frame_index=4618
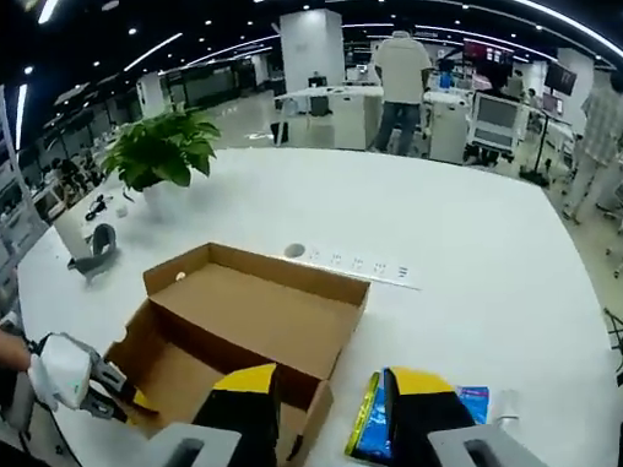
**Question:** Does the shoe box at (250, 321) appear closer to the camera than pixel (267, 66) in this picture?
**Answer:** Yes

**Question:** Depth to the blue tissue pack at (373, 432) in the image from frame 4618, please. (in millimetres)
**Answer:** 195

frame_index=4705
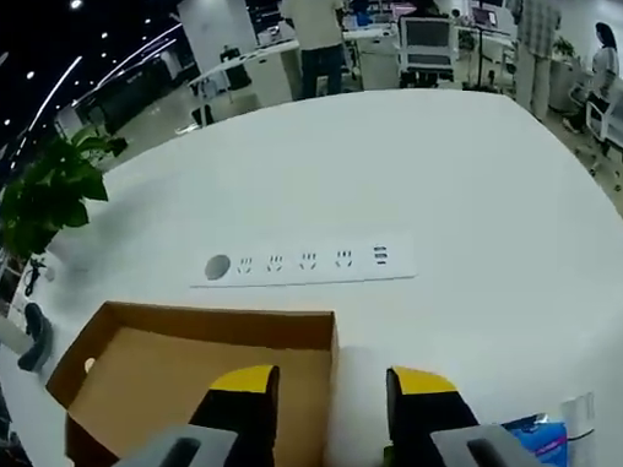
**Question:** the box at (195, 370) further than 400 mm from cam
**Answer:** No

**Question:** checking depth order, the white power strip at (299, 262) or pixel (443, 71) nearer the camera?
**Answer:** white power strip at (299, 262)

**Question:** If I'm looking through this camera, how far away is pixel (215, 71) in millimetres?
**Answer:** 2518

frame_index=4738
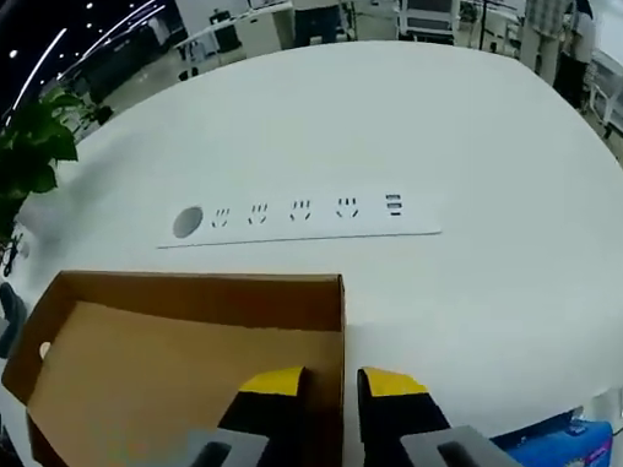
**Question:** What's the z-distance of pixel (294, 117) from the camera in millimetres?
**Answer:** 335

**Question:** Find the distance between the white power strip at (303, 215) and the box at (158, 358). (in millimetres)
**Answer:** 170

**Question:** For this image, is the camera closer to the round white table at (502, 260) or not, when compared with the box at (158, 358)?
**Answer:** No

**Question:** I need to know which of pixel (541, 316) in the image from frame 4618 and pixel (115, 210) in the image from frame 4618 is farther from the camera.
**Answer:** pixel (115, 210) in the image from frame 4618

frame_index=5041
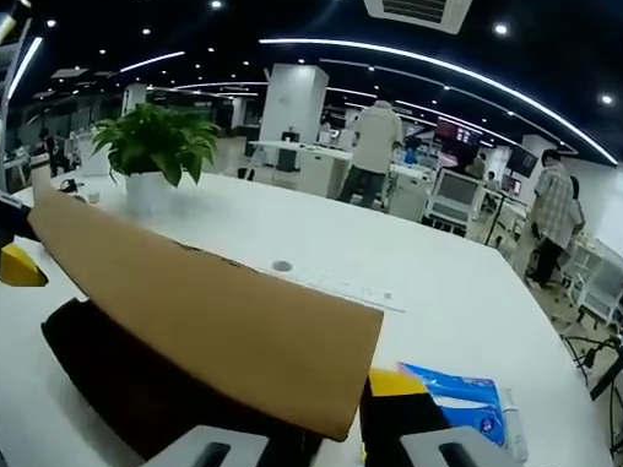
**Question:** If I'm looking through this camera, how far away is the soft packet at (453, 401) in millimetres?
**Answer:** 189

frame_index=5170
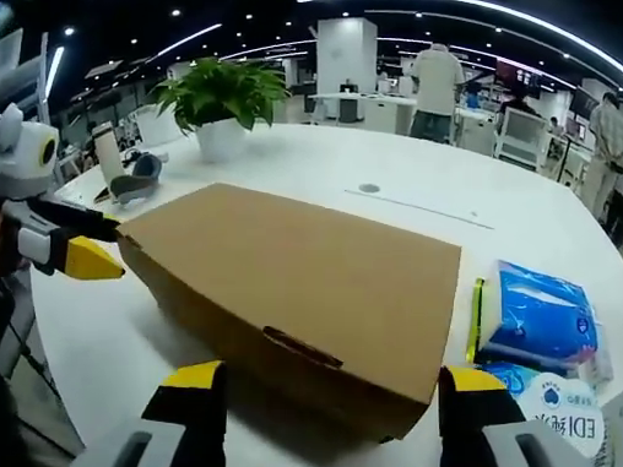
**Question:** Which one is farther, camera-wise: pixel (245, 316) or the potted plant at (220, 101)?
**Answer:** potted plant at (220, 101)

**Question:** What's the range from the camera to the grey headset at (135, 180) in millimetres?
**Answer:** 490

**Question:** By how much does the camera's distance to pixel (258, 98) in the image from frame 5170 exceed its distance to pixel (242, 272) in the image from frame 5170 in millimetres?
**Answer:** 485

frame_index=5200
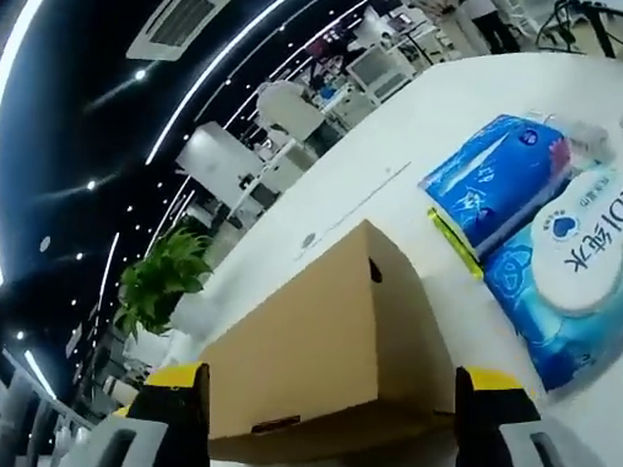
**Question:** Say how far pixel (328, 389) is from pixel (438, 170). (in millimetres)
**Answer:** 218

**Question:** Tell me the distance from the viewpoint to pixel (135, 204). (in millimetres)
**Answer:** 4512

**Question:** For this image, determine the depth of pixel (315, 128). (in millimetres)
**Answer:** 2541

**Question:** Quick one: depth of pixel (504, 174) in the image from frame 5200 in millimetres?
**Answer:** 158

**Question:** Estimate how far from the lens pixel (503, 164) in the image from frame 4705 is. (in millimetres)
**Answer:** 344

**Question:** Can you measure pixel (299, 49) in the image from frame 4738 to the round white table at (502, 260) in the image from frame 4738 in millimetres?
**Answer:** 666

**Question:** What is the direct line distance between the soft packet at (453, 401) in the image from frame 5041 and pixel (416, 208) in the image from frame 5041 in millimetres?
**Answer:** 2951

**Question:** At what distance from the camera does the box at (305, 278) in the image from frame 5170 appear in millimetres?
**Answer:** 143

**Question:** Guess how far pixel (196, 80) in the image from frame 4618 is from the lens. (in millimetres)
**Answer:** 5451

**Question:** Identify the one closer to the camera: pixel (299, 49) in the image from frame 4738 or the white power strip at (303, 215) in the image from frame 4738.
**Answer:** white power strip at (303, 215) in the image from frame 4738

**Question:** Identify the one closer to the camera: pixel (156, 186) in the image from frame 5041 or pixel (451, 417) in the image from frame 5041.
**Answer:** pixel (451, 417) in the image from frame 5041

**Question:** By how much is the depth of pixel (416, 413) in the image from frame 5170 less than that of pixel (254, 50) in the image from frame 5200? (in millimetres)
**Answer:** 4110

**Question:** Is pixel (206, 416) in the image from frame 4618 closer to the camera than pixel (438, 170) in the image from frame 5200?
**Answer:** Yes

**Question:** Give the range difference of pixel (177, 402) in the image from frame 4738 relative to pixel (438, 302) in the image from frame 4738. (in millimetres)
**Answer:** -45

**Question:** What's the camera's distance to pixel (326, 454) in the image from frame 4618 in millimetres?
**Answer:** 217

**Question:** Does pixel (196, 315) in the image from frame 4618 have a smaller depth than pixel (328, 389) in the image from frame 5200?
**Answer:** No

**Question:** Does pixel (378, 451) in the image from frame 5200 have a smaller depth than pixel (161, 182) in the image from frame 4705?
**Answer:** Yes

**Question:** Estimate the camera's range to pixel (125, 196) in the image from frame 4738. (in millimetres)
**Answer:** 333

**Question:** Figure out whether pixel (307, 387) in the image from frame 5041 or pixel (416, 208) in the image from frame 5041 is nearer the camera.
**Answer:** pixel (307, 387) in the image from frame 5041

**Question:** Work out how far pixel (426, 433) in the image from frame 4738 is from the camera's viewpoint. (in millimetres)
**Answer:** 52

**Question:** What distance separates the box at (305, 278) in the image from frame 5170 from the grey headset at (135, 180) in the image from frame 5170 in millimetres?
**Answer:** 555

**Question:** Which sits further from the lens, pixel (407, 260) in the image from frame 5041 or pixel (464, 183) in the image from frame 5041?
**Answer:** pixel (464, 183) in the image from frame 5041

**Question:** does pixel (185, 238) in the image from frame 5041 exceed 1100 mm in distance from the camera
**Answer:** No

